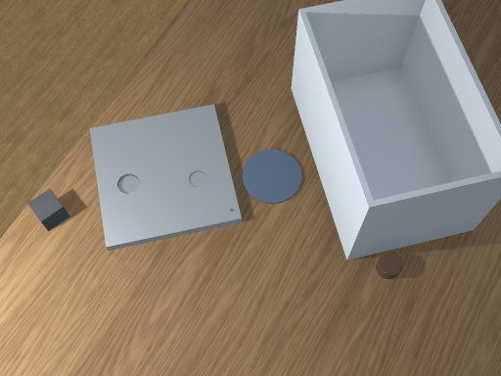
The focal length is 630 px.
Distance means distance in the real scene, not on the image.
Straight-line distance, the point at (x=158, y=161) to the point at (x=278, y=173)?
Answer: 0.198 m
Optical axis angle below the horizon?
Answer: 65 degrees
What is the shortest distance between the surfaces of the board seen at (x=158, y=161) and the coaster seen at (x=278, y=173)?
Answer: 0.017 m
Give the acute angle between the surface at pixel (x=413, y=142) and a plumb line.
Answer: 90 degrees
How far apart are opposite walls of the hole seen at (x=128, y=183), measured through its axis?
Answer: 0.036 m
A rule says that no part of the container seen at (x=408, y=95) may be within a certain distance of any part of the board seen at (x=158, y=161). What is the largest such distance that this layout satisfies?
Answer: 0.140 m
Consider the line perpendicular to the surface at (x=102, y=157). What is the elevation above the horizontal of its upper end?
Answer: 90 degrees
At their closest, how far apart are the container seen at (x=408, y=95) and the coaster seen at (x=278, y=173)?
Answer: 0.028 m
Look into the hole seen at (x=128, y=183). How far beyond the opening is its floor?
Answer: 0.008 m
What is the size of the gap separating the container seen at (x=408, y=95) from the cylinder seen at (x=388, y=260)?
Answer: 0.008 m
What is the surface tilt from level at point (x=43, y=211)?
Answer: 0 degrees
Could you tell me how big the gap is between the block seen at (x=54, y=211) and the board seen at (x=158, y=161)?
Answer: 0.052 m
